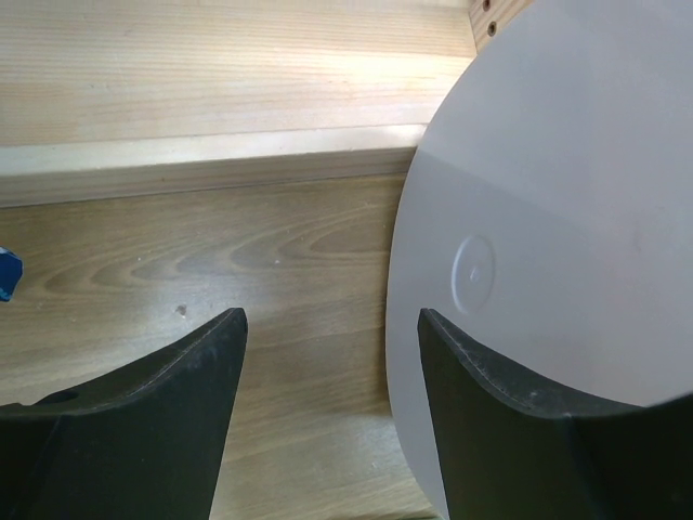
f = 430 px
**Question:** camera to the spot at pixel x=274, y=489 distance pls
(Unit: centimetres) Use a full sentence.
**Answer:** Along the camera's viewing axis, the spot at pixel x=274, y=489 is 28.0 cm out.

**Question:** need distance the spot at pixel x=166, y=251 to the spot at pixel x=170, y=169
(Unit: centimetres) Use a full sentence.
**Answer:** The segment joining the spot at pixel x=166, y=251 and the spot at pixel x=170, y=169 has a length of 6.1 cm.

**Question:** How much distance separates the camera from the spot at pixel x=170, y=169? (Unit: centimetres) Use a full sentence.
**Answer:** Along the camera's viewing axis, the spot at pixel x=170, y=169 is 25.0 cm out.

